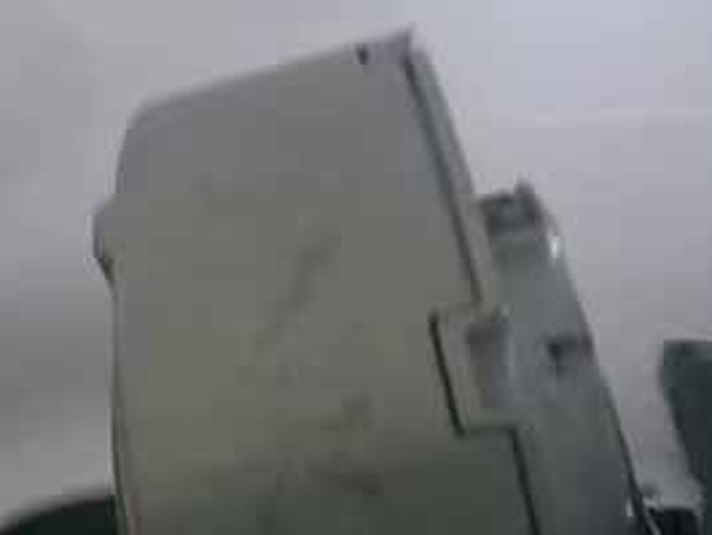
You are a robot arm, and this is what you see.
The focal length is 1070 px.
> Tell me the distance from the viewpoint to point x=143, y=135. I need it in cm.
Around 11.0 centimetres.
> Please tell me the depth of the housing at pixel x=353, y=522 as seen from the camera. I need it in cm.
Around 7.8 centimetres.
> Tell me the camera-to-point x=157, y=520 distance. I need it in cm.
Around 8.5 centimetres.
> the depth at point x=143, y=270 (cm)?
Around 9.8 centimetres.
